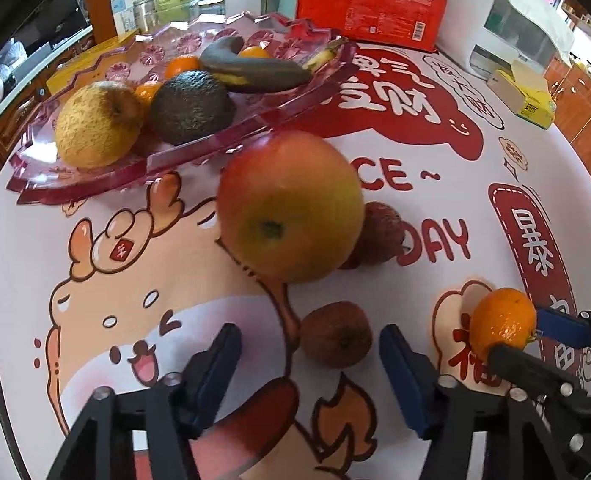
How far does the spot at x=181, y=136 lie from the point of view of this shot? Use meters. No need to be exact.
0.13 m
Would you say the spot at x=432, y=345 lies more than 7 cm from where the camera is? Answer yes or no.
yes
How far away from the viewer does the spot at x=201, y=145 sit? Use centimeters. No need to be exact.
9 cm
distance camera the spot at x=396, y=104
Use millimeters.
236 mm
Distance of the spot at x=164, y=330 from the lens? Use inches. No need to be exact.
5 in
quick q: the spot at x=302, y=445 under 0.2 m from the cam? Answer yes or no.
yes
